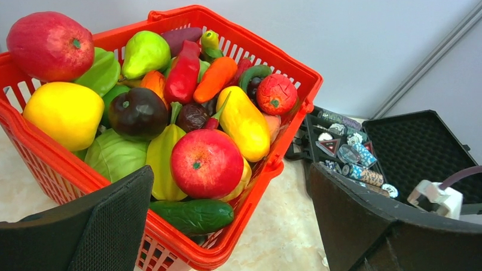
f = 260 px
Along the direction of approach, how far does the food at column 49, row 41 lie ahead of the tips? Answer in a sentence.
=> In the gripper's forward direction, the gap from the tips to the food at column 49, row 41 measures 15.3 cm.
From the wrist camera, does the food at column 49, row 41 show up left or right of the gripper? Answer in a sentence.
=> To line up with the food at column 49, row 41, the gripper must shift left.
Where's the basket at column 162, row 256 relative to the claw, left or right? Answer in a sentence.
=> In the photo, the basket is found to the left of the gripper.
